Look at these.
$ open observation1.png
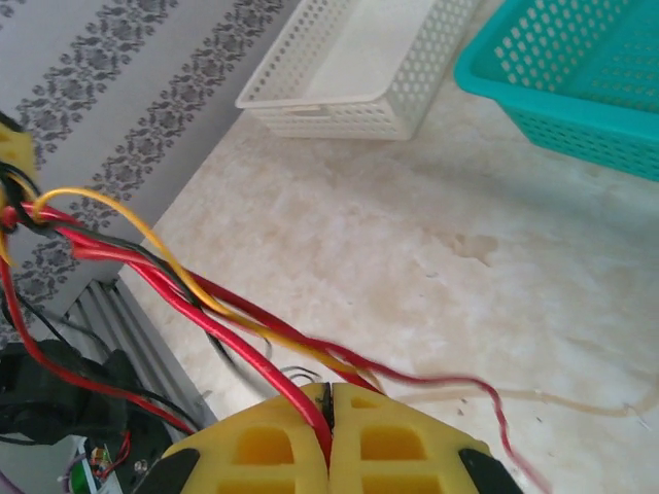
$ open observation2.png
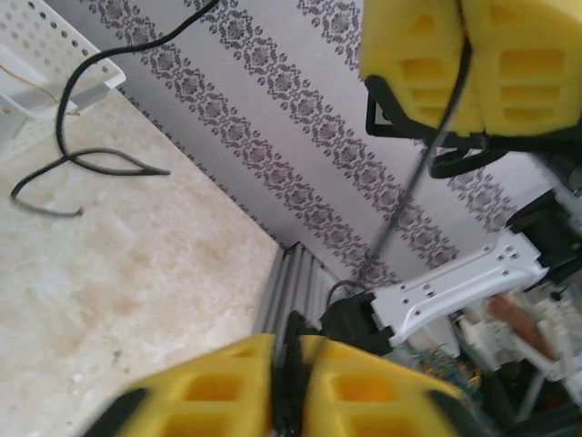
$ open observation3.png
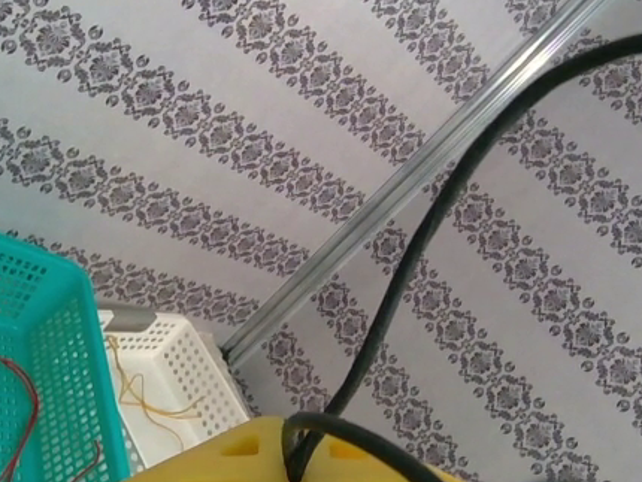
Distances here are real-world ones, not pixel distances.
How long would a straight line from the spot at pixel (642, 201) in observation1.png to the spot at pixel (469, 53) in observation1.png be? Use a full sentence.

The 3D distance between the spot at pixel (642, 201) in observation1.png and the spot at pixel (469, 53) in observation1.png comes to 171 millimetres.

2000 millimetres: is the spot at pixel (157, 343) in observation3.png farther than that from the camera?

Nope

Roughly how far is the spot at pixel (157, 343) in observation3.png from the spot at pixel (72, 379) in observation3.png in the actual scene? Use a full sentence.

The spot at pixel (157, 343) in observation3.png and the spot at pixel (72, 379) in observation3.png are 223 millimetres apart.

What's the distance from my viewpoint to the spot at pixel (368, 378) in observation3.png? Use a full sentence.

Seen from the camera, the spot at pixel (368, 378) in observation3.png lies at a depth of 937 millimetres.

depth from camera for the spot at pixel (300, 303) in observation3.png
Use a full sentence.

The camera's distance to the spot at pixel (300, 303) in observation3.png comes out to 1041 millimetres.

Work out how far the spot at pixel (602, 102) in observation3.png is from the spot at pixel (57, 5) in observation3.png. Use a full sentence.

The vector from the spot at pixel (602, 102) in observation3.png to the spot at pixel (57, 5) in observation3.png has a length of 708 millimetres.

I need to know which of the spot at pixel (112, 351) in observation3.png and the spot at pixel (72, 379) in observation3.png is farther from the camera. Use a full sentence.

Depth comparison of the spot at pixel (112, 351) in observation3.png and the spot at pixel (72, 379) in observation3.png: the farther is the spot at pixel (112, 351) in observation3.png.

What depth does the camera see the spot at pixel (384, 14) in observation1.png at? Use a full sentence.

Relative to the camera, the spot at pixel (384, 14) in observation1.png sits at a depth of 606 millimetres.

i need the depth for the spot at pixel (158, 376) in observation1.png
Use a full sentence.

As far as I can tell, the spot at pixel (158, 376) in observation1.png is 499 millimetres from the camera.

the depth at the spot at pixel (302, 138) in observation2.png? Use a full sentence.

The camera depth at the spot at pixel (302, 138) in observation2.png is 680 millimetres.

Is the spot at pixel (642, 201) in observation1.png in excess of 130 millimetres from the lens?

Yep

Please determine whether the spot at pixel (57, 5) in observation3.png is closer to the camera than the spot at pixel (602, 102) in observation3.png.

Yep

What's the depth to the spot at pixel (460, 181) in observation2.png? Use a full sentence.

Along the camera's viewing axis, the spot at pixel (460, 181) in observation2.png is 663 millimetres out.

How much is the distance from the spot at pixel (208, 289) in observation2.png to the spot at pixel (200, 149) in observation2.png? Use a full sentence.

The spot at pixel (208, 289) in observation2.png and the spot at pixel (200, 149) in observation2.png sit about 342 millimetres from each other.

